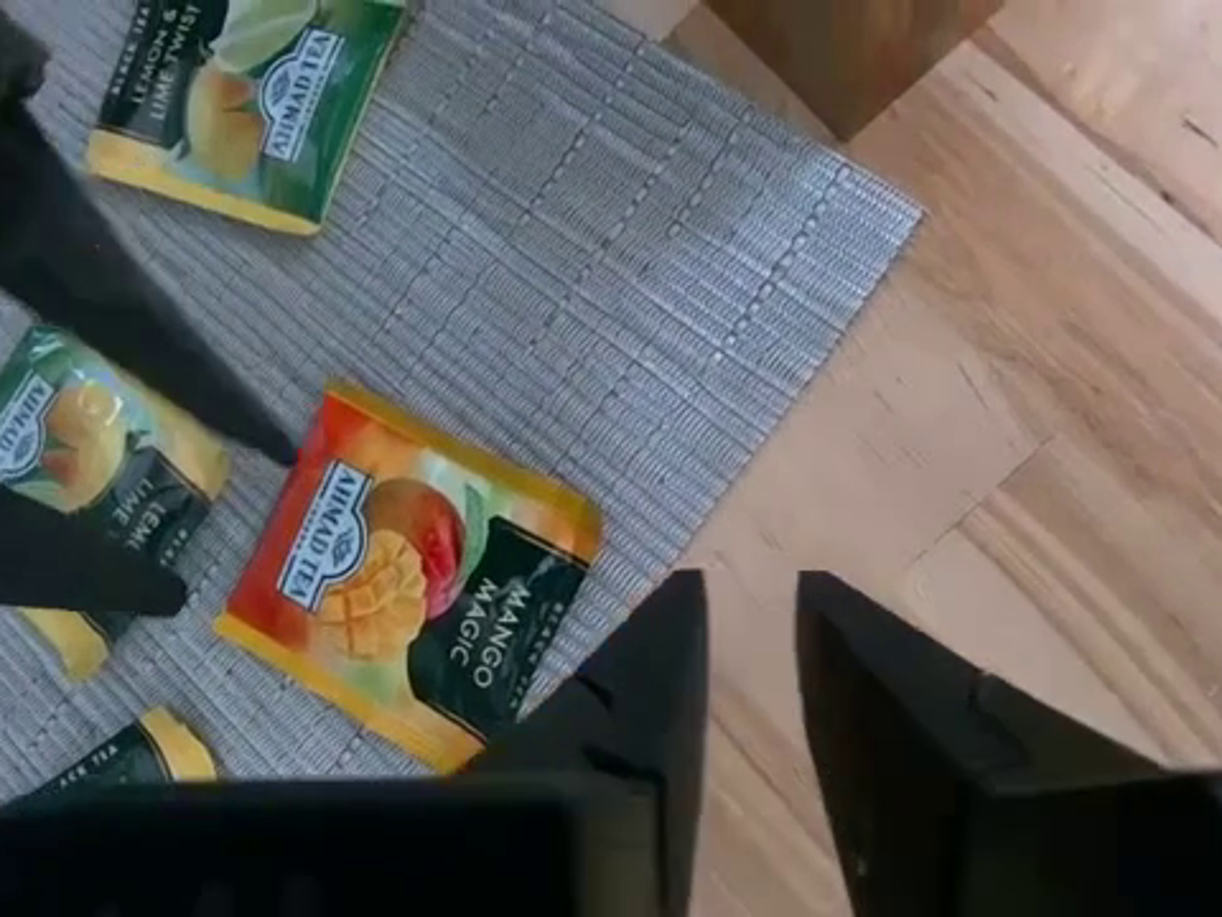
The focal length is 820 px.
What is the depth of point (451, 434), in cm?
17.7
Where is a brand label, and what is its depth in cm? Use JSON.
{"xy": [332, 536], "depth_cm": 18.0}
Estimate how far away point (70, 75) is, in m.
0.22
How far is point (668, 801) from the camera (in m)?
0.06
